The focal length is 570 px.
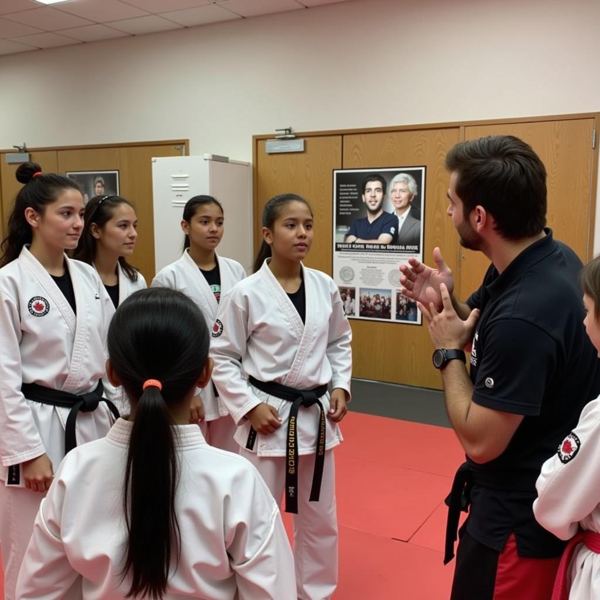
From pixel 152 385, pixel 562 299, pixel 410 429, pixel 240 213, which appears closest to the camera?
pixel 152 385

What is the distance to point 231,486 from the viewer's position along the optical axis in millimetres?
1050

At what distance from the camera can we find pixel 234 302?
6.91 ft

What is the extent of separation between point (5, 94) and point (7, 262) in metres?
5.92

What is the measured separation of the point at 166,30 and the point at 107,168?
1.58 metres

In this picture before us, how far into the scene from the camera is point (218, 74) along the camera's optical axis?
5.52 m

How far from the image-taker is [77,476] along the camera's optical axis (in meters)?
1.07

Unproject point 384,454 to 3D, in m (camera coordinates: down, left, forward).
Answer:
(0.97, -0.53, 3.58)

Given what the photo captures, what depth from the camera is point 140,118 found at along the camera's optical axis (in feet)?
19.8

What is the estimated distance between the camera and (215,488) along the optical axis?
105 centimetres

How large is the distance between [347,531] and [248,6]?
435cm

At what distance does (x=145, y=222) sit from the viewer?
6164 mm

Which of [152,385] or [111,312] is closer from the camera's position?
[152,385]

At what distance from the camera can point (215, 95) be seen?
558 centimetres

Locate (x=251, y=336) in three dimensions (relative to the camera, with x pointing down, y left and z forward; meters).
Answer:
(0.13, 0.18, 2.11)

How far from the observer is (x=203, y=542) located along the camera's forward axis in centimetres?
105

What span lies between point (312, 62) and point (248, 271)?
2007mm

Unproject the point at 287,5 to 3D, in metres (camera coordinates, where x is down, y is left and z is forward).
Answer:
(-2.55, 0.11, 4.97)

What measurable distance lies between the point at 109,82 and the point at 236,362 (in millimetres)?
5127

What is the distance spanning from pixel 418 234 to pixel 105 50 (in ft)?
13.0

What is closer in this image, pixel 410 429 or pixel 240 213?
pixel 410 429

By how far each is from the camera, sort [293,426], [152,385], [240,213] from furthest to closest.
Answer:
[240,213], [293,426], [152,385]

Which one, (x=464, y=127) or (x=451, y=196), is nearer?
(x=451, y=196)
